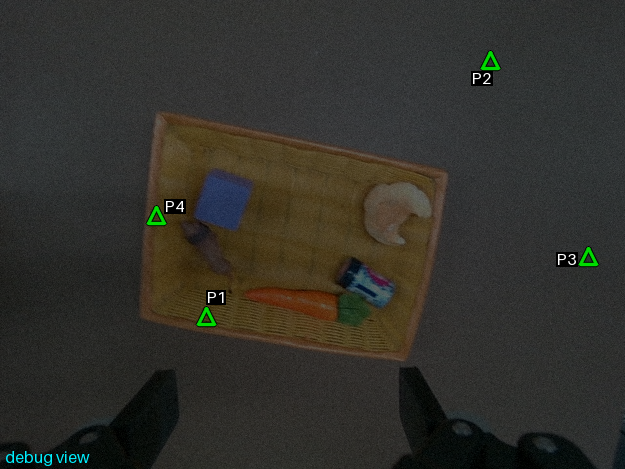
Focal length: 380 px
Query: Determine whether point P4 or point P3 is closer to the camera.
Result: Point P4 is the nearer one.
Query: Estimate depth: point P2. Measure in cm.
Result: The depth is 55.0 cm.
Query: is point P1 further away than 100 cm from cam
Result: no
